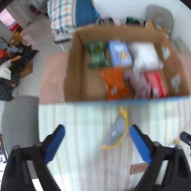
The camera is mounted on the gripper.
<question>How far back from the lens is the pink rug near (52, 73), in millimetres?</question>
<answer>Roughly 345 millimetres.</answer>
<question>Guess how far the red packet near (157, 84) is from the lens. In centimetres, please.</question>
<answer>Roughly 23 centimetres.</answer>
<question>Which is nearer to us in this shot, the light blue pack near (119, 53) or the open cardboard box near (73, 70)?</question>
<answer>The open cardboard box.</answer>
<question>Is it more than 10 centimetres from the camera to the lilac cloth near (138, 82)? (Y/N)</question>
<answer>Y.</answer>
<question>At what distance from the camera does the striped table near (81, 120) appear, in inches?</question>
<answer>Roughly 11 inches.</answer>
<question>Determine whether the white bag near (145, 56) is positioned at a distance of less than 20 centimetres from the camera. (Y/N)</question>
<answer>N.</answer>
